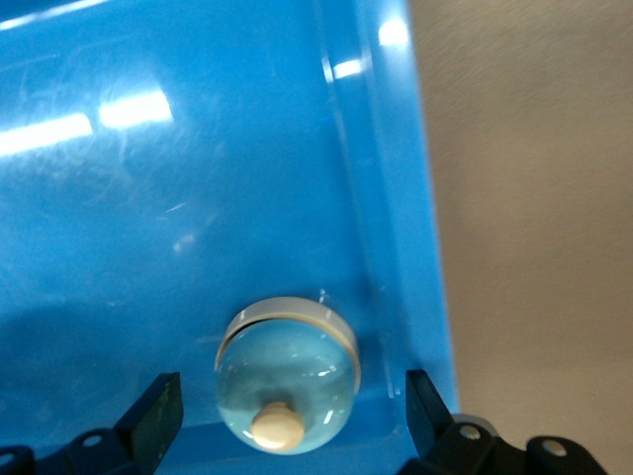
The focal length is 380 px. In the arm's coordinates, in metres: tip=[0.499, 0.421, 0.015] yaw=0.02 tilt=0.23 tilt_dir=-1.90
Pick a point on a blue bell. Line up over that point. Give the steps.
Blue bell: pixel (287, 381)
Spot straight below the gripper: (293, 378)
Gap right in the image ~ 0.000 m
Gap up in the image ~ 0.012 m
Image right, in the arm's axes = (cos(yaw), sin(yaw)) = (cos(0.02), sin(0.02)) = (1.000, 0.020)
Image up, in the arm's axes = (-sin(yaw), cos(yaw)) = (-0.020, 1.000)
Move = gap right * image right + gap up * image up = 0.000 * (1.000, 0.020) + 0.012 * (-0.020, 1.000) = (0.000, 0.012) m
Target = tip + move = (0.499, 0.421) + (0.000, 0.012) = (0.499, 0.433) m
Distance to move = sqrt(0.000**2 + 0.012**2) = 0.012 m
Already lined up (within 0.02 m)? 0.012 < 0.02, so yes
